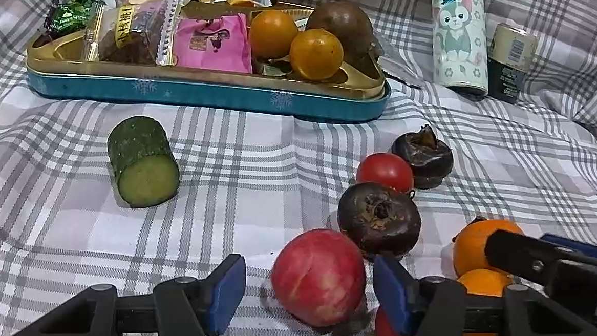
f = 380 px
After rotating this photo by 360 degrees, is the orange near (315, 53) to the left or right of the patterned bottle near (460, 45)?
left
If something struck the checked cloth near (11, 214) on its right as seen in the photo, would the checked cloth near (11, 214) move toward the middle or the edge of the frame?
the edge
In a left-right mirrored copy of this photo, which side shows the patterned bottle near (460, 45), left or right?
left
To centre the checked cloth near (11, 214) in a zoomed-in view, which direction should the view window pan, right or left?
left
